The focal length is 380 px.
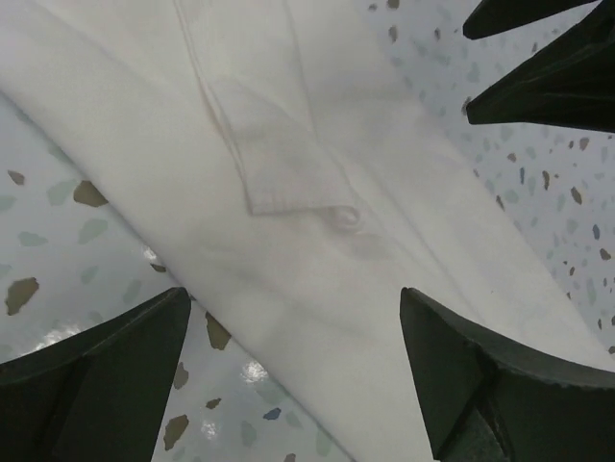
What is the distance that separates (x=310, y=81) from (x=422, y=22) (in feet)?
0.417

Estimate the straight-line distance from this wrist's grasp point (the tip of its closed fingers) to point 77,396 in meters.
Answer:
0.083

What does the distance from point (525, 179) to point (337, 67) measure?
20.6 cm

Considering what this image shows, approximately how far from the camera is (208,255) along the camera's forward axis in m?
0.222

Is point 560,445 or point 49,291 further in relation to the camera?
point 49,291

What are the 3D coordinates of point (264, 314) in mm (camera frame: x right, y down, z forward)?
(-30, 50, 232)

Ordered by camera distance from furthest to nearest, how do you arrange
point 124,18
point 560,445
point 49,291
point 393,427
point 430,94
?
point 430,94, point 393,427, point 124,18, point 49,291, point 560,445

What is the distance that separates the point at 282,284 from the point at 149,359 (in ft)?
0.429

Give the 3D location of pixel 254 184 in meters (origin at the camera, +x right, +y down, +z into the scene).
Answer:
(-0.038, -0.031, 0.237)

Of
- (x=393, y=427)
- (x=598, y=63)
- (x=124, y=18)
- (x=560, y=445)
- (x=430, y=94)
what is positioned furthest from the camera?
(x=430, y=94)

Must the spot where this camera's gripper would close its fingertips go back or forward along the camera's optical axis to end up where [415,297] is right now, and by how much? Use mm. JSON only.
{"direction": "back", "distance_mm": 18}

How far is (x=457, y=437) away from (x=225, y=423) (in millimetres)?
163

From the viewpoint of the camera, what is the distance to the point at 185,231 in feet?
0.717

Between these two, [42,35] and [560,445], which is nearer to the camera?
[560,445]

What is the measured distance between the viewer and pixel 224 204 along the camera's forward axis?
0.229 metres

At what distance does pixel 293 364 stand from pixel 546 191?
0.292m

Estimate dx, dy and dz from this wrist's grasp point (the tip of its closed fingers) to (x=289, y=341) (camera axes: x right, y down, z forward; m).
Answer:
(-0.007, 0.043, 0.089)

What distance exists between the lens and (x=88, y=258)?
0.197 metres

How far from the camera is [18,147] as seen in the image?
0.623 ft

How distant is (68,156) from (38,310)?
81 mm

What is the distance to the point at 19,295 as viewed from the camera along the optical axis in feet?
0.603

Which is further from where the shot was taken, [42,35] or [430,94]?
[430,94]

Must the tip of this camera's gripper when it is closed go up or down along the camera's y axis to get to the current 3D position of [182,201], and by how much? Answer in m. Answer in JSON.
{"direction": "up", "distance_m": 0.043}

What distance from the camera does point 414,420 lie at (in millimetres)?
270

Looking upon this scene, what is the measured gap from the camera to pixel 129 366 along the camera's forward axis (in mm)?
99

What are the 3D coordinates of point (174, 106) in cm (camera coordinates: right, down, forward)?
(-8.3, -7.6, 22.3)

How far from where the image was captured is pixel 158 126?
0.218m
